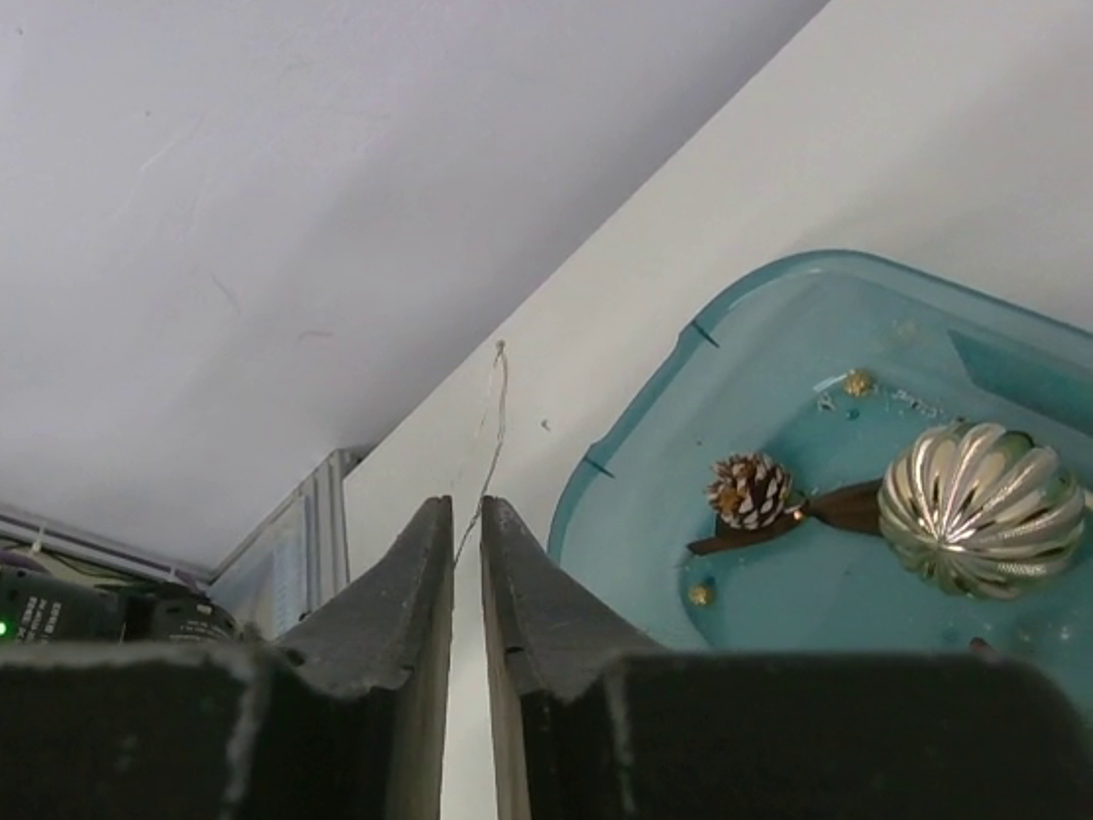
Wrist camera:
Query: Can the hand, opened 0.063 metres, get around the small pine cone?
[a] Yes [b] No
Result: a
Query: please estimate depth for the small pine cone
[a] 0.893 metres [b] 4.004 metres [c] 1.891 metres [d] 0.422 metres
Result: d
